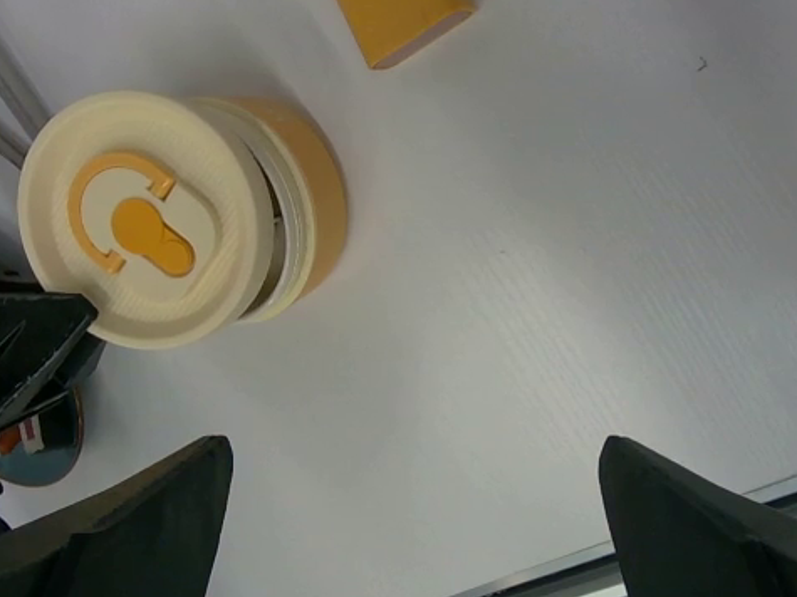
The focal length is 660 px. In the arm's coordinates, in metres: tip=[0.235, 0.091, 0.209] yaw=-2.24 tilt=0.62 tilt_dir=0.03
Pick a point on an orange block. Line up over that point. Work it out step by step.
Orange block: pixel (398, 0)
Spot straight below the gripper: (591, 255)
Gap right in the picture ~ -0.084 m
Gap up in the picture ~ 0.109 m
Picture right, in the arm's axes = (cos(yaw), sin(yaw)) = (cos(-2.24), sin(-2.24)) = (-0.620, -0.784)
Picture up, in the arm's axes = (-sin(yaw), cos(yaw)) = (0.784, -0.620)
Move = gap right * picture right + gap up * picture up = -0.084 * (-0.620, -0.784) + 0.109 * (0.784, -0.620) = (0.138, -0.002) m
Target = tip + move = (0.235, 0.091) + (0.138, -0.002) = (0.373, 0.089) m
Distance to move = sqrt(0.138**2 + (-0.002)**2) = 0.138 m
Already lined up (within 0.02 m)? 0.138 >= 0.02, so no
